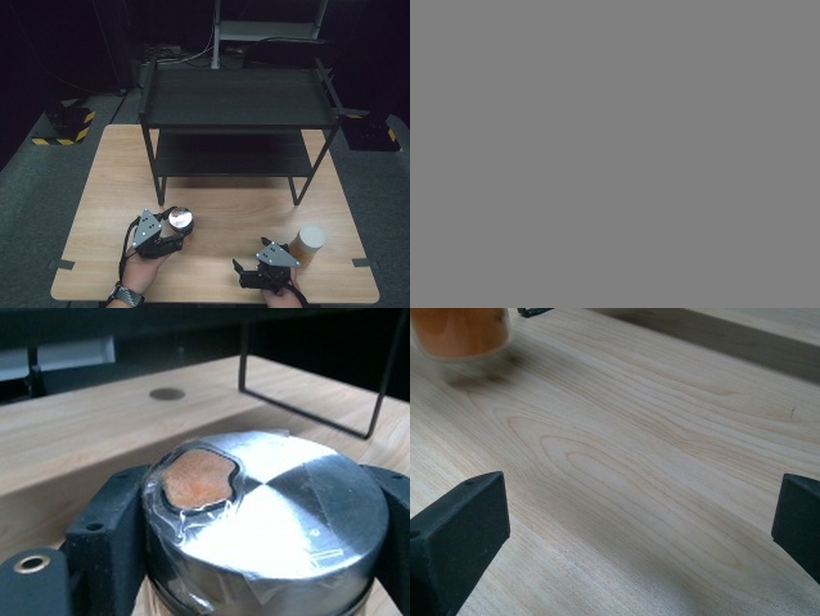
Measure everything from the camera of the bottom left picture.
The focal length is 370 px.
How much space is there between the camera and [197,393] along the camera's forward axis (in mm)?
384

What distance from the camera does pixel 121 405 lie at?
34.4cm

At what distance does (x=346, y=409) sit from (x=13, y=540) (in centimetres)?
31.0

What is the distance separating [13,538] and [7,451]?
96mm

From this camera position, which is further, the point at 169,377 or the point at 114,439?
the point at 169,377

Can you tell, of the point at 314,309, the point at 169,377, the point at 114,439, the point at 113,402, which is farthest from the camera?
the point at 169,377

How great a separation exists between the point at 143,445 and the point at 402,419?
0.800 feet

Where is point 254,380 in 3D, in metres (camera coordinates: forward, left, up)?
(0.434, -0.058, 0.095)

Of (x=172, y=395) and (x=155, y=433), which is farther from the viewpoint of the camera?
(x=172, y=395)

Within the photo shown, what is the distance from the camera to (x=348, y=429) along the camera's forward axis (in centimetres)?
31.1

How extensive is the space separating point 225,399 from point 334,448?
132 mm

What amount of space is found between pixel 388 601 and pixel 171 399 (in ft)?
0.885

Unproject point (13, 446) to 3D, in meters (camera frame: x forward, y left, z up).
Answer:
(0.263, 0.134, 0.011)

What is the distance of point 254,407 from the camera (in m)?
0.355

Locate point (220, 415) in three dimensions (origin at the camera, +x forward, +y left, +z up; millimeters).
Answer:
(333, -14, 41)

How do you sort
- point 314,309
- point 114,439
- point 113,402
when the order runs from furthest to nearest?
1. point 113,402
2. point 114,439
3. point 314,309

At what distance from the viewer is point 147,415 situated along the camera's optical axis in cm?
32.5

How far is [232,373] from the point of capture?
46.0cm

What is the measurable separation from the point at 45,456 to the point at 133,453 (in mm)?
58

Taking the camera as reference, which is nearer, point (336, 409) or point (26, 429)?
point (26, 429)

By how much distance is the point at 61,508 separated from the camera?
204 millimetres

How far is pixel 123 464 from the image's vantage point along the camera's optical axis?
24.9cm

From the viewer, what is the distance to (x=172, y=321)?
132 mm
